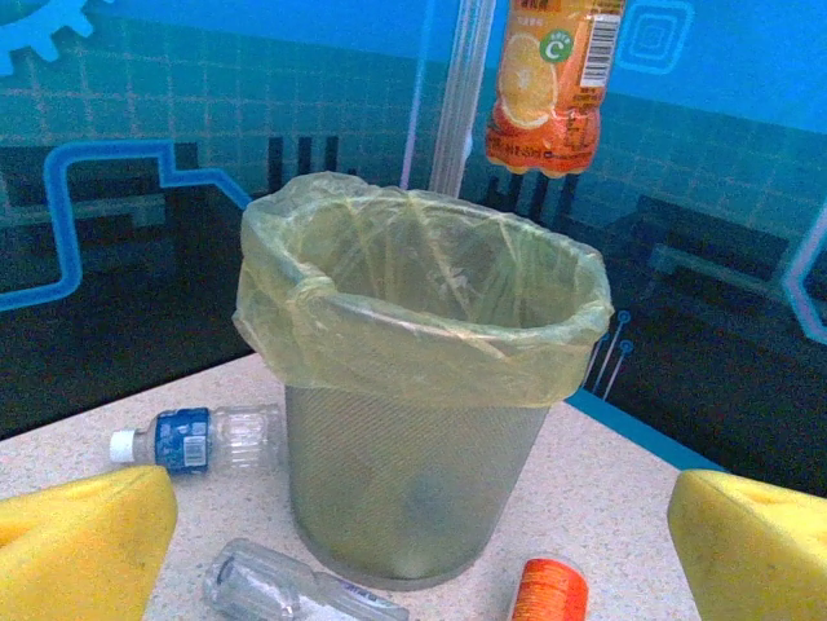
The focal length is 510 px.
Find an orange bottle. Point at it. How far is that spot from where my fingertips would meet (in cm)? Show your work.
Where the fingertips would meet: pixel (420, 494), depth ≈ 9.3 cm
Orange bottle: pixel (548, 80), depth ≈ 25.7 cm
Ahead = object depth - fingertip depth = 25.7 - 9.3 = 16.4 cm
Right of the fingertips ≈ 6.8 cm
Down from the fingertips ≈ -15.2 cm
Straight-line distance = sqrt(ahead^2 + right^2 + down^2) = sqrt(16.4^2 + 6.8^2 + (-15.2)^2) = 23.4 cm
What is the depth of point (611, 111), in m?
0.648
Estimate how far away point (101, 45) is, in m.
0.444
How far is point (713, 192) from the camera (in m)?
0.591
